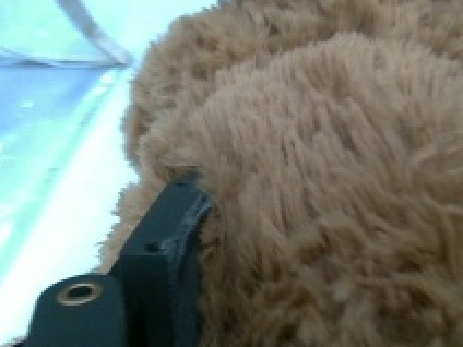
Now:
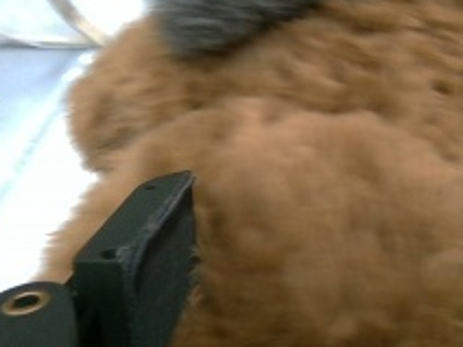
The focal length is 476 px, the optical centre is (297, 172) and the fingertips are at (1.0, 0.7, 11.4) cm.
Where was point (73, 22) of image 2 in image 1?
[95, 40]
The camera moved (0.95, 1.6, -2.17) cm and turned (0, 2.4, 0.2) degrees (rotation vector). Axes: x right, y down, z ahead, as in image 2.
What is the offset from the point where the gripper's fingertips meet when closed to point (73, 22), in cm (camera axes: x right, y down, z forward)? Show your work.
Same point in image 1: (95, 40)
Lens distortion: small
Without the rotation = (95, 40) rotated by (0, -2.4, -0.2) degrees = (71, 38)
Shift in y = 38 − 22 = 16 px
Pixels from centre = 38 − 172 = -134 px
Depth = (focal length × move down − pixels from centre × move ahead) ÷ shift = (476 × 1.6 − (-134) × (-2.17)) ÷ 16 = (761.6 − 290.78) ÷ 16 = 470.82 ÷ 16 = 29.4 cm
Right of the camera ≈ -14.0 cm
Down from the camera ≈ -9.3 cm
From the fingertips = (right, down, depth) − fingertips = (-14.0, -9.3, 29.4) − (1.0, 0.7, 11.4) = (-15.0, -10.0, 18.0) cm
Would the fingertips close on that exact spot? no
